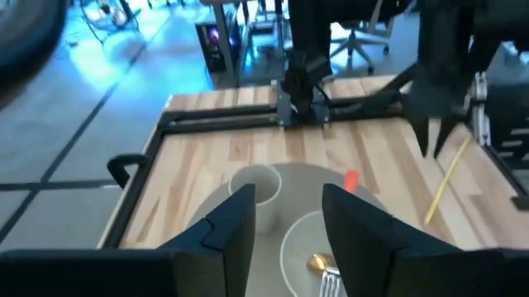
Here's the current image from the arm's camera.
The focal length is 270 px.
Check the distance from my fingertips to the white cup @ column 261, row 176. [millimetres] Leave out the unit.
354
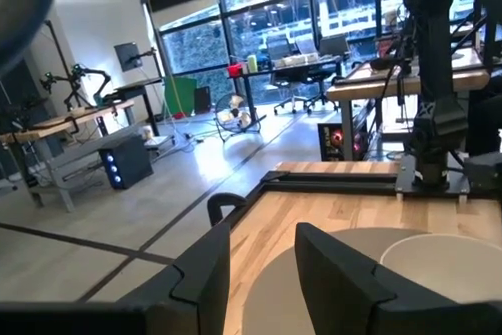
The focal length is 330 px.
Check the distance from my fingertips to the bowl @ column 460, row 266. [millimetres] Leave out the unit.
383
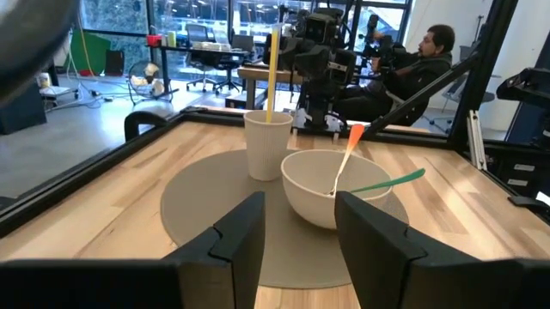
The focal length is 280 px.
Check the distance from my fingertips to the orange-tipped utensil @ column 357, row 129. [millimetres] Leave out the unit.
378
